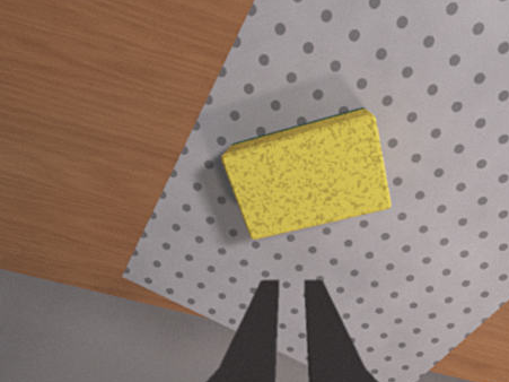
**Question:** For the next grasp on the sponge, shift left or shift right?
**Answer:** Right.

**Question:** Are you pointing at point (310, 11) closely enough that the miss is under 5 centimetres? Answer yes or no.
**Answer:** No.

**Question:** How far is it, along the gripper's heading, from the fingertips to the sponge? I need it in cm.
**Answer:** 11.9 centimetres.

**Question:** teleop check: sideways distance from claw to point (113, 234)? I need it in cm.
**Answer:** Left 15.7 centimetres.

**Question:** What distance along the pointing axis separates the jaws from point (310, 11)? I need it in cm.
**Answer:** 15.4 centimetres.

